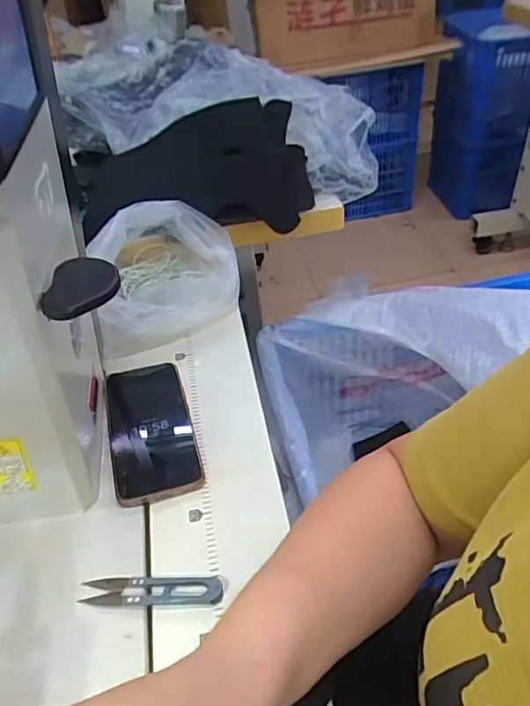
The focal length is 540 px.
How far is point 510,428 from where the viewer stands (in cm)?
28.0

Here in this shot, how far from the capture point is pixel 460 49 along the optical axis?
1.838 m

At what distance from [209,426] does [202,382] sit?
0.062m

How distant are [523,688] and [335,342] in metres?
0.730

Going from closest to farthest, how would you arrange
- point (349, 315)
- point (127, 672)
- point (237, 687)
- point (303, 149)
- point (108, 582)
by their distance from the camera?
point (237, 687) → point (127, 672) → point (108, 582) → point (303, 149) → point (349, 315)

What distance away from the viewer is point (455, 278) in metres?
1.939

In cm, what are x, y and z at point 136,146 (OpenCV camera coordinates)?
(-19.1, -30.7, 80.2)

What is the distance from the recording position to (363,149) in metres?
0.776

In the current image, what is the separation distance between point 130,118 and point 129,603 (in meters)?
0.722

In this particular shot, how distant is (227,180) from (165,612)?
1.803 ft

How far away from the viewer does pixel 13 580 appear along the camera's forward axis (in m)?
0.403

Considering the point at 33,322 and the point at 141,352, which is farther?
the point at 141,352

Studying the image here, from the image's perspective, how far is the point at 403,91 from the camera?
1.934 meters

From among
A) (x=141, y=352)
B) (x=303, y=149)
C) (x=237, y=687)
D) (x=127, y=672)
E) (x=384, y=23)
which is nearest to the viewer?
(x=237, y=687)

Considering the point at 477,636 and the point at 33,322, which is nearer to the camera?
the point at 477,636

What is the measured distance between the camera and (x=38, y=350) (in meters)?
0.339

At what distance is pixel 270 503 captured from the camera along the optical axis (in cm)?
45.6

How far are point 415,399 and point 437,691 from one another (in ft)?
2.731

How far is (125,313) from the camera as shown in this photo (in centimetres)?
57.4

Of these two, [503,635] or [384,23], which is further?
[384,23]

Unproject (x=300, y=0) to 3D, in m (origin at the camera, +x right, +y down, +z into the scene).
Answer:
(0.113, -1.115, 1.705)

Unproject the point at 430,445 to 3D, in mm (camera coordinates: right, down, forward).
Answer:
(103, 58, 336)

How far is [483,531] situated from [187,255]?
0.530 m
